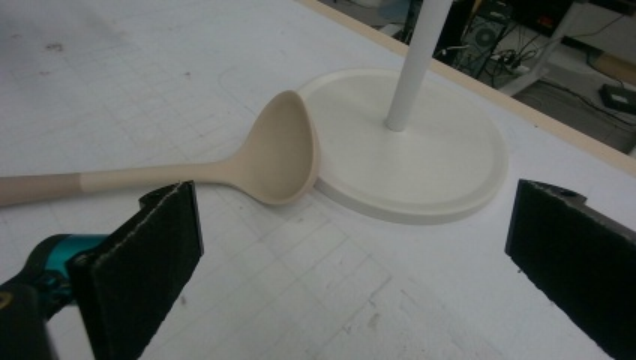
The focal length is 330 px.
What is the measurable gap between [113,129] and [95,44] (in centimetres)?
17.0

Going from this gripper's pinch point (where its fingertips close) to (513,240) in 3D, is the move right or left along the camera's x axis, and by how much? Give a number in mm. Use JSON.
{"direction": "right", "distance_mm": 45}

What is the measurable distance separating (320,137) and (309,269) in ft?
0.378

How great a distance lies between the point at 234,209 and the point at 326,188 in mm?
68

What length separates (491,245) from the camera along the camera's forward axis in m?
0.227

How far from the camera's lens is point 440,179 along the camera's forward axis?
0.257 metres

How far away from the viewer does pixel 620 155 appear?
12.76 inches

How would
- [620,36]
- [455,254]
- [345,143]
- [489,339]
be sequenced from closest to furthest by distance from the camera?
[489,339], [455,254], [345,143], [620,36]

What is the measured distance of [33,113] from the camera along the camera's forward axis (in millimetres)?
283

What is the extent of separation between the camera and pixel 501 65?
173.2 centimetres

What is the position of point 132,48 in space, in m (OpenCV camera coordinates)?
(-0.213, -0.151, 0.374)

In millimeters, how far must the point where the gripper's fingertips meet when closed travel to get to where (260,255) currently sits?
113

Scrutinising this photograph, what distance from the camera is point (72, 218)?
0.215 m

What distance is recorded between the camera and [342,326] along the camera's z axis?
18.1 cm

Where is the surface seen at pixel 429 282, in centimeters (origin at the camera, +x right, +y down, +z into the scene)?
(7.0, 6.5, 20.4)

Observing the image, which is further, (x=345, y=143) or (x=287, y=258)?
(x=345, y=143)

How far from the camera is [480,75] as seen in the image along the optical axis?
1665 millimetres

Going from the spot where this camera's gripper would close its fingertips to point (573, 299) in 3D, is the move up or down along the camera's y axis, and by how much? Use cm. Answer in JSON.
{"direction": "down", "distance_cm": 2.0}

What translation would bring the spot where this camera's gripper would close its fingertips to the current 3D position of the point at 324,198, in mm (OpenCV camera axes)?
(-3, 8, 132)

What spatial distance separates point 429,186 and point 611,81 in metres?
2.244

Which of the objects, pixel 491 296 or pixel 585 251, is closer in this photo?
pixel 585 251

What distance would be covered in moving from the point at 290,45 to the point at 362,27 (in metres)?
0.122

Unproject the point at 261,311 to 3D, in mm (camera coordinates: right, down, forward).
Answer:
(-32, 74, 184)

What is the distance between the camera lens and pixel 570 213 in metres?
0.071

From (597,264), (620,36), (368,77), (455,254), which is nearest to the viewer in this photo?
(597,264)

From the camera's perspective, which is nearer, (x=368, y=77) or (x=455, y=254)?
(x=455, y=254)

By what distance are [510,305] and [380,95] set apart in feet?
0.706
